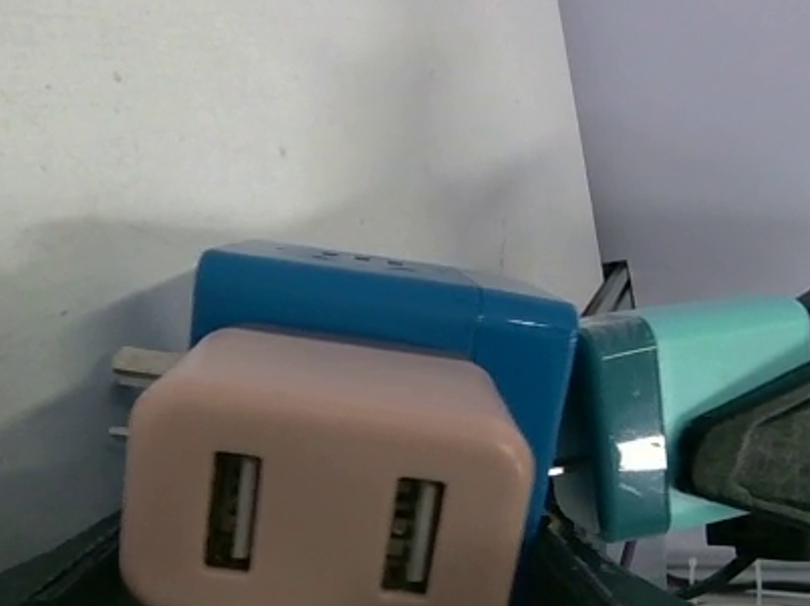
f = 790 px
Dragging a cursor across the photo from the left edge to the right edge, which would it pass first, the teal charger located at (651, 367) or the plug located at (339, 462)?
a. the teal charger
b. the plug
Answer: b.
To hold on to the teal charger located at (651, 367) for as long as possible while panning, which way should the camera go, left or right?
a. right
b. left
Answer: a.
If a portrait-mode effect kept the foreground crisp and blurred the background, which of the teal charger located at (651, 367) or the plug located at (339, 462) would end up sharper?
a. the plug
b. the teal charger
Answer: a.
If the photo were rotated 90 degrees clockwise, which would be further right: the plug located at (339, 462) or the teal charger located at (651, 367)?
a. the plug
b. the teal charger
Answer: b.
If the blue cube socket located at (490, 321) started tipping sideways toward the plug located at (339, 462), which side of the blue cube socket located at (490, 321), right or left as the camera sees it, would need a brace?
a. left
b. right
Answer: a.
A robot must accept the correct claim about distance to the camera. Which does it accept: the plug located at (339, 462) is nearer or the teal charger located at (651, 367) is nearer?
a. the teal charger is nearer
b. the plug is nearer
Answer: b.
